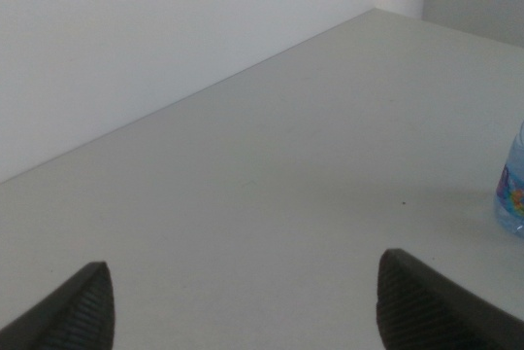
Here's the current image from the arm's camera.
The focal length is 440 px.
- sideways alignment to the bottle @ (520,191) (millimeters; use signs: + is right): +222
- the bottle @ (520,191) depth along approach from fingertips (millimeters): 216
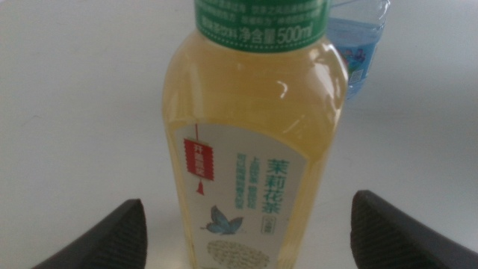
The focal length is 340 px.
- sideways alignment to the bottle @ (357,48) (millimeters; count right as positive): +90
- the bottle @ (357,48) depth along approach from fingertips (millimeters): 174
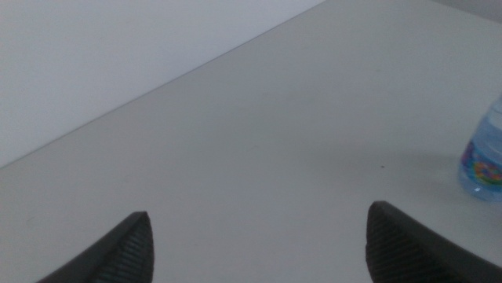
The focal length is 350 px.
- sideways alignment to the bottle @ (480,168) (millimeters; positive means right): +213
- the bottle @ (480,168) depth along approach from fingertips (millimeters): 201
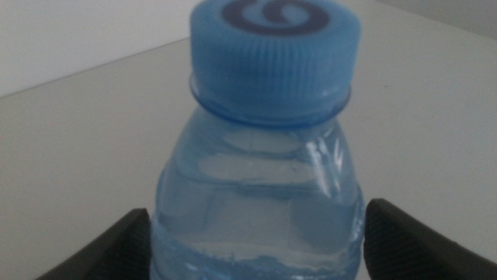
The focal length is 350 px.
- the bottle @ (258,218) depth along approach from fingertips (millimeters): 98
